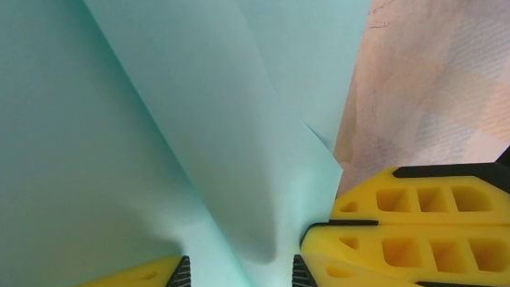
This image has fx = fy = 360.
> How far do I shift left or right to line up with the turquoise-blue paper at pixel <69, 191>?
Left by 1.2 in
